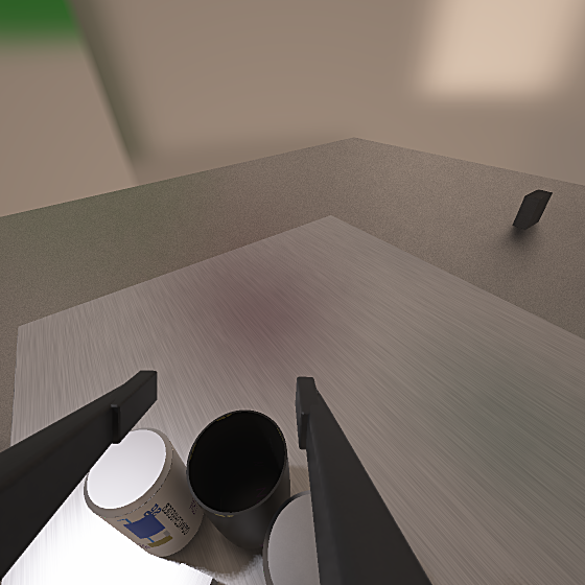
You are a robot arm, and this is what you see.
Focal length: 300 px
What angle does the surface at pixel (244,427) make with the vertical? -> Approximately 1°.
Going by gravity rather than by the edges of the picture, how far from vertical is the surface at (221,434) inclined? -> Approximately 0°.
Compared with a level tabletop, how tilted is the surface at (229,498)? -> Approximately 0°.
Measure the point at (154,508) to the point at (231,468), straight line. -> Approximately 11 cm.
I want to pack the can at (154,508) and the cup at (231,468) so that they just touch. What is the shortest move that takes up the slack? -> Approximately 1 cm.
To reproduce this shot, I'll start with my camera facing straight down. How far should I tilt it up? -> Approximately 52°.
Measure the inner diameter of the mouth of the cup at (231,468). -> Approximately 8 cm.
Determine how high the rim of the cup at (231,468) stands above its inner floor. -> Approximately 11 cm.
